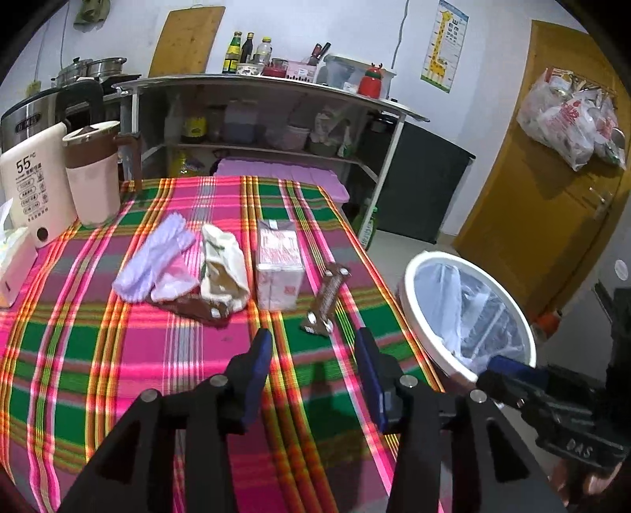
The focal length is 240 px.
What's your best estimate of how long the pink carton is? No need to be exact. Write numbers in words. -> eight centimetres
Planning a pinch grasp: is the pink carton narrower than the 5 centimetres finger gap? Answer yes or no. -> yes
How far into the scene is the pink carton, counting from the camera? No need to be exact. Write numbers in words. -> eighteen centimetres
